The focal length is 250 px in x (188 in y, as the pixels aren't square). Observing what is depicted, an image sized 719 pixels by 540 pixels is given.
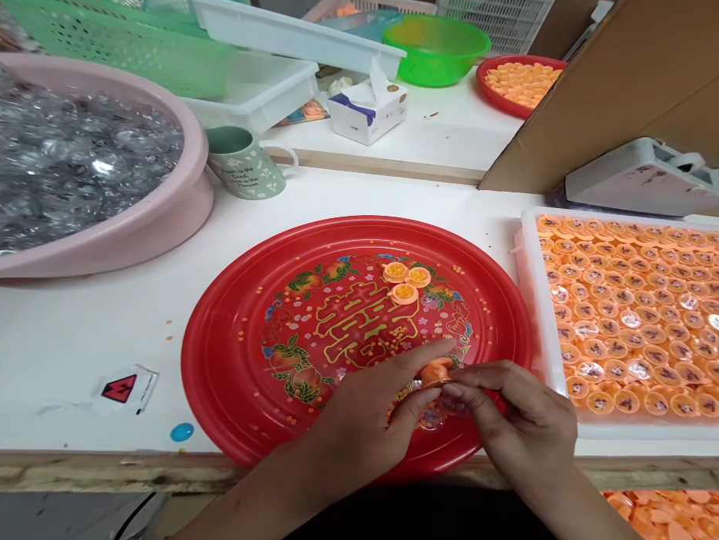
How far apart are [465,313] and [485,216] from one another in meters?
0.24

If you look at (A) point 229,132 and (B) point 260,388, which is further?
(A) point 229,132

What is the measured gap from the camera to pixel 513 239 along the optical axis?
389 mm

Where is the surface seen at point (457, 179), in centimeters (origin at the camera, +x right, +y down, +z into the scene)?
(18.7, -23.1, 44.1)

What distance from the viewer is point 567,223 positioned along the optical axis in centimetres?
30.7

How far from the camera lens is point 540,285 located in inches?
11.06

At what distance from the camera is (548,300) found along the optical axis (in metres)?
0.27

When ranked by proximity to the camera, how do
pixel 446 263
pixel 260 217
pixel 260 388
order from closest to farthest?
1. pixel 260 388
2. pixel 446 263
3. pixel 260 217

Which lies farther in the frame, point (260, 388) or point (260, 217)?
point (260, 217)

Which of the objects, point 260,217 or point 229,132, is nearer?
point 229,132

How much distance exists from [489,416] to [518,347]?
147 mm

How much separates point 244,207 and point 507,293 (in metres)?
0.46

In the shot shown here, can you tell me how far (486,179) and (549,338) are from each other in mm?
362

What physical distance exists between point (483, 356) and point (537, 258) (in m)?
0.19

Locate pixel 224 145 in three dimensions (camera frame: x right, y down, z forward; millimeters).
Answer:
(-191, -239, 395)

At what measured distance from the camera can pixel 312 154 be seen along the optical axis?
18.70 inches

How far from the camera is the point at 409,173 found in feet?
1.49

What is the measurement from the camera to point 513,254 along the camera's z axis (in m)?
0.37

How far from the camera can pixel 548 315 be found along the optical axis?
0.26m

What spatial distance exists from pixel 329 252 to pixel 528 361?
0.33 m

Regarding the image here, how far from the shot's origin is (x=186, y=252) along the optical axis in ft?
1.41

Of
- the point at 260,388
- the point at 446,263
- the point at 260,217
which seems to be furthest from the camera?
the point at 260,217

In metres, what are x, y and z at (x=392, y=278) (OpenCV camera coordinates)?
(0.049, 0.016, 0.357)
